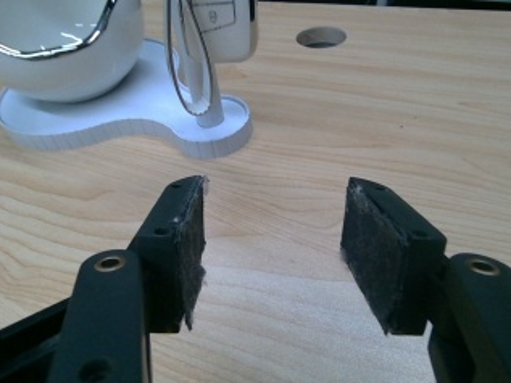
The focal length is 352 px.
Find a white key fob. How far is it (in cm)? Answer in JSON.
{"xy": [223, 29], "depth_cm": 17.9}
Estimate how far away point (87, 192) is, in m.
0.24
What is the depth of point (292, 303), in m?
0.17
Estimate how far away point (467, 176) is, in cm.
20.8
